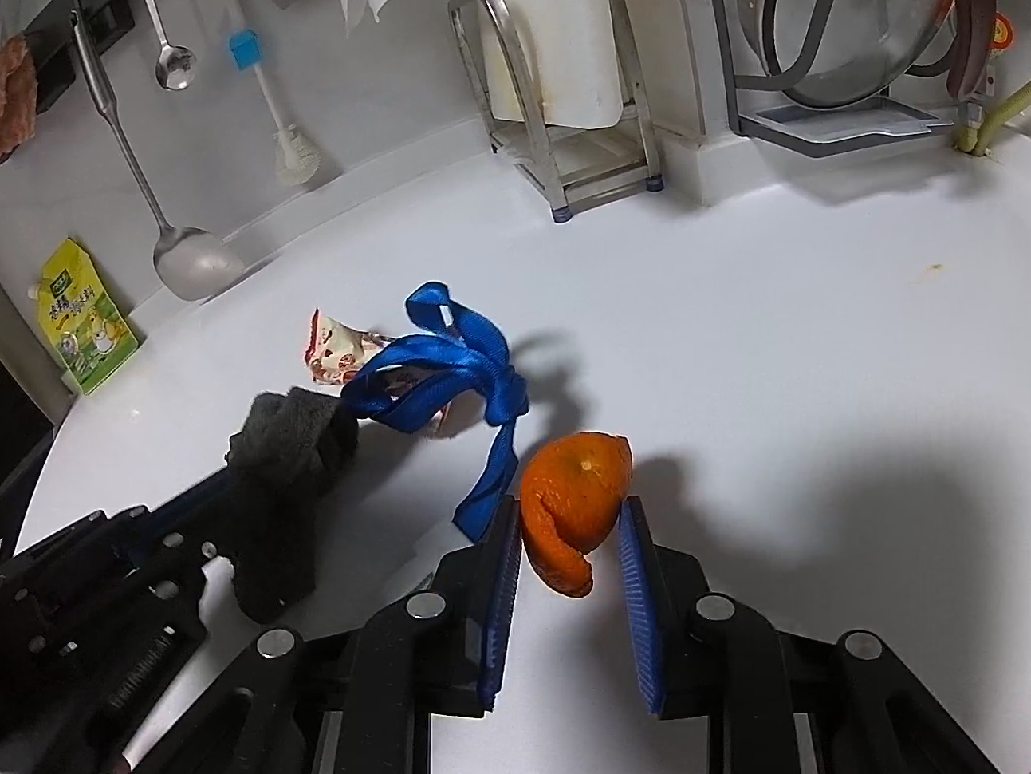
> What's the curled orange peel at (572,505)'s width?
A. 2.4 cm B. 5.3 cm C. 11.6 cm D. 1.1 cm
A
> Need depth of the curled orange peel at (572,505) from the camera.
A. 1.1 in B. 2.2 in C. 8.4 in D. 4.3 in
D
